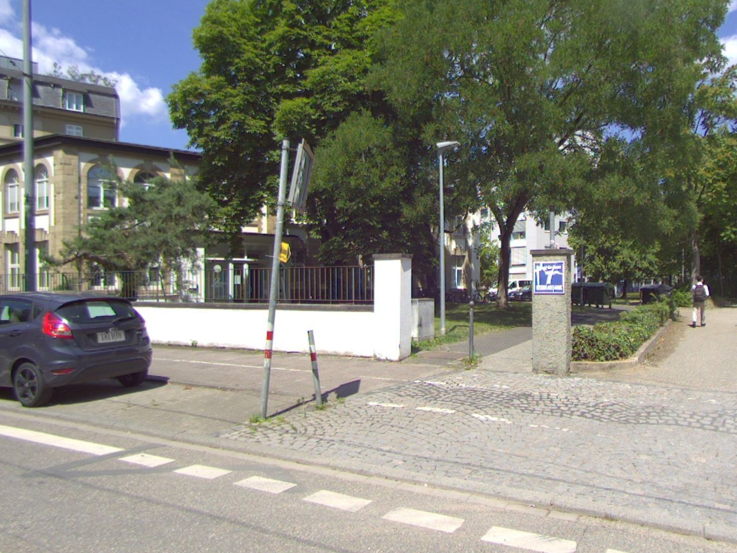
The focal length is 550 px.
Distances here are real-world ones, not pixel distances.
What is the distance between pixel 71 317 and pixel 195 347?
499 cm

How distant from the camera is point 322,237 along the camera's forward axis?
974 inches

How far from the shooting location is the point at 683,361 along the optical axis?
30.2ft

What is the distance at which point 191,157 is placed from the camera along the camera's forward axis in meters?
28.9

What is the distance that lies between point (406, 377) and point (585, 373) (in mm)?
2843

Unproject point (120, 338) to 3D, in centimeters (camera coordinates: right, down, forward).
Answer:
(-350, 86, 811)

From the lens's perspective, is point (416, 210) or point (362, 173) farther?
point (362, 173)

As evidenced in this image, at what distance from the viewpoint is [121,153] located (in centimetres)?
2749

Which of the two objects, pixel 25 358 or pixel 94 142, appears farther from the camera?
pixel 94 142

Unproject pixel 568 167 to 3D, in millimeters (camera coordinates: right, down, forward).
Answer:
(5411, -2822, 14296)

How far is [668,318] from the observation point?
18950 millimetres

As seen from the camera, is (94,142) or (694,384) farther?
(94,142)

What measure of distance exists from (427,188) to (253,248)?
661 inches

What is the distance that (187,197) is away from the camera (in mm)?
21779

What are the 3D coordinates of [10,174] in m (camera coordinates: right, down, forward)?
(-17.77, -4.89, 29.13)

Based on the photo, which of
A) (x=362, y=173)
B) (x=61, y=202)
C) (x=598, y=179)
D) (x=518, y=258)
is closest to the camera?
(x=598, y=179)

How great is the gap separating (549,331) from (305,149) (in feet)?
15.6

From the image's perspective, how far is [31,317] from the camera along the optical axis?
764cm

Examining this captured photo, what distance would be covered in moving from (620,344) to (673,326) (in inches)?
333

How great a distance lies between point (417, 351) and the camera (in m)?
10.6

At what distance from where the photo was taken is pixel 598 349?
8.87 metres

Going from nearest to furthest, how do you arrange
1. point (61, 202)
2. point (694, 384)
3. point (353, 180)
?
point (694, 384) < point (353, 180) < point (61, 202)

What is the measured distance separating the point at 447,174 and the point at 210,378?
9863 mm
